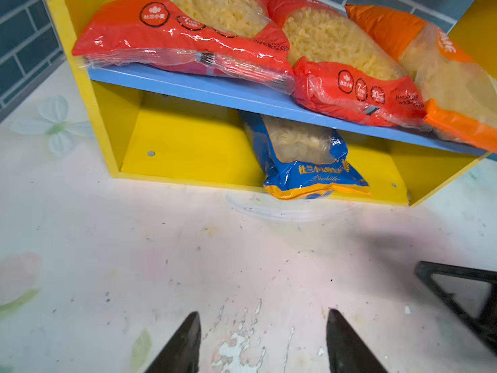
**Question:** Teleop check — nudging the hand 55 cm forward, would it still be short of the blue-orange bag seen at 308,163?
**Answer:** no

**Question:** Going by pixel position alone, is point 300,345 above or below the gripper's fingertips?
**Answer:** below

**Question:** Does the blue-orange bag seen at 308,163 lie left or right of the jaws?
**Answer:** right

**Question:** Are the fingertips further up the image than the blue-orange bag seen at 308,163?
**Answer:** no

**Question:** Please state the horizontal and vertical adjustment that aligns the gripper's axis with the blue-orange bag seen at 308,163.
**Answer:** right: 6.6 cm, down: 2.1 cm

